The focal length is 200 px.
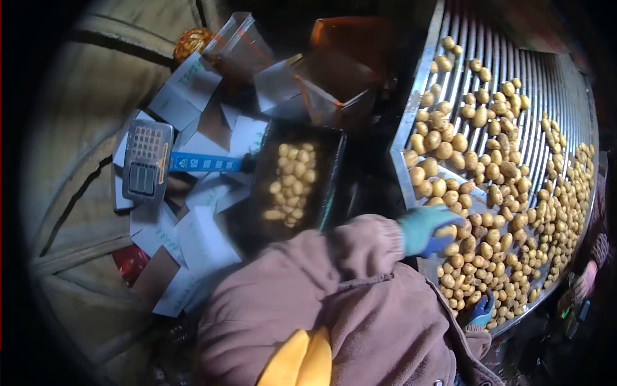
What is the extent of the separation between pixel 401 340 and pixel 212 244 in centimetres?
107.4

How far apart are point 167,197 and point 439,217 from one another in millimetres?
1346

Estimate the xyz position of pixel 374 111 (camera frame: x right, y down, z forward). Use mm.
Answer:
(238, -373, 771)

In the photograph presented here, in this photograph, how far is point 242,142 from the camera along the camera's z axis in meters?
1.03

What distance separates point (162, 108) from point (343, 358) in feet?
4.25

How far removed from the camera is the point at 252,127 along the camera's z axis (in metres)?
1.05

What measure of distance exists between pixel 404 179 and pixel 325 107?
0.47m

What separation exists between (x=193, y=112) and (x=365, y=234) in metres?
1.03

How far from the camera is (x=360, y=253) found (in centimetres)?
28.1

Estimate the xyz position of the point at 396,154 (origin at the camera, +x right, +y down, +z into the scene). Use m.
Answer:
(0.164, -0.093, 0.390)

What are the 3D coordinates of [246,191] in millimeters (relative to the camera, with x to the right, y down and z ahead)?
(-430, -38, 1108)

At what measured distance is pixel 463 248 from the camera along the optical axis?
1.344 ft

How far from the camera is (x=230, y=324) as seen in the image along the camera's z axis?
149 mm

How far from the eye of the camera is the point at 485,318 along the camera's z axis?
0.30 meters

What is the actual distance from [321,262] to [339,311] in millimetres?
82

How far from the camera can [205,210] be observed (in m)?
1.01

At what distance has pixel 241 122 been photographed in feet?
3.51

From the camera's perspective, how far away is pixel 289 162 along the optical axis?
699 millimetres
